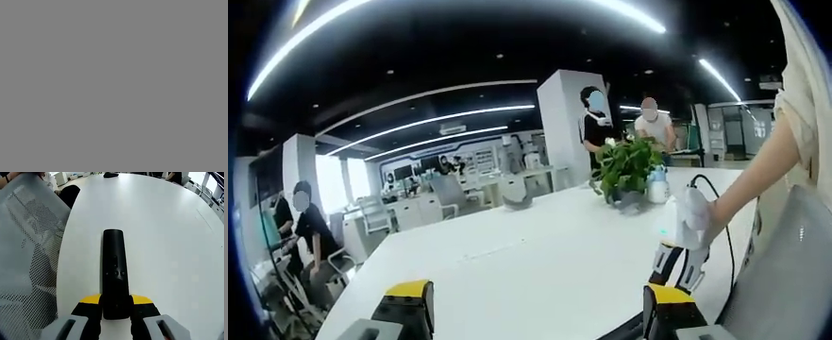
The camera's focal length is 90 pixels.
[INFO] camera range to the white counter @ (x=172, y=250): 15.3 cm
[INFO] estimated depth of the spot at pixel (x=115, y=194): 25.7 cm
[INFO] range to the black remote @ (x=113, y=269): 12.4 cm
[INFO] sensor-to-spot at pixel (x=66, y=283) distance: 13.2 cm
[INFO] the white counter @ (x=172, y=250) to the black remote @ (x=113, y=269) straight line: 12.8 cm
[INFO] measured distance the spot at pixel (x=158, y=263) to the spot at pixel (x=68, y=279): 15.7 cm
